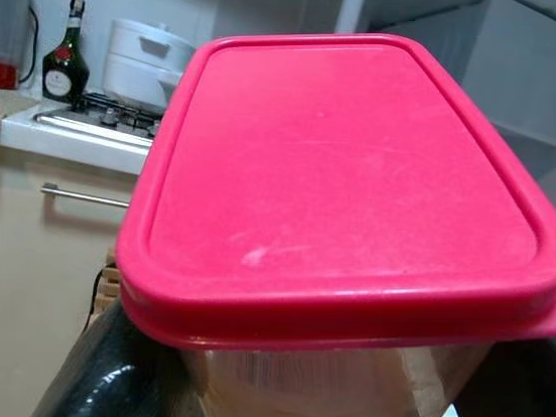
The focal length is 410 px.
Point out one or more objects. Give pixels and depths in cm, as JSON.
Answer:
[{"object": "pink lid", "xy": [341, 165], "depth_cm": 6.3}]

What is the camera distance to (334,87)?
0.079 m

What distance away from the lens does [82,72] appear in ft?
3.060

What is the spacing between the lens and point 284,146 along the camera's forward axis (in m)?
0.066

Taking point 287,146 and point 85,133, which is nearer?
point 287,146

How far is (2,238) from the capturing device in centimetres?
57.6

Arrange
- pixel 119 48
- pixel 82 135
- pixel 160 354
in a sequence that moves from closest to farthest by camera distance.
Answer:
pixel 160 354
pixel 82 135
pixel 119 48

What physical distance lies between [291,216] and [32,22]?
1121mm

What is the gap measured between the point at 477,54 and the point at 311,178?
42.4 centimetres

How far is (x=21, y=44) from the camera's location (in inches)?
34.55

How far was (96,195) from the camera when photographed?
0.592 m

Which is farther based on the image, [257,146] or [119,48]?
[119,48]

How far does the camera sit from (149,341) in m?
0.061

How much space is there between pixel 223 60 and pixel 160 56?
823 millimetres

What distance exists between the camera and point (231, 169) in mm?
62

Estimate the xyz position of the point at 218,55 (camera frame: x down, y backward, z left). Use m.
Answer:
(-0.033, -0.089, 0.013)

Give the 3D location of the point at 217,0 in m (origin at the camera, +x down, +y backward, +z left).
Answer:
(-0.529, -1.041, 0.155)

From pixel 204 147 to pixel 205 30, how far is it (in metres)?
1.102
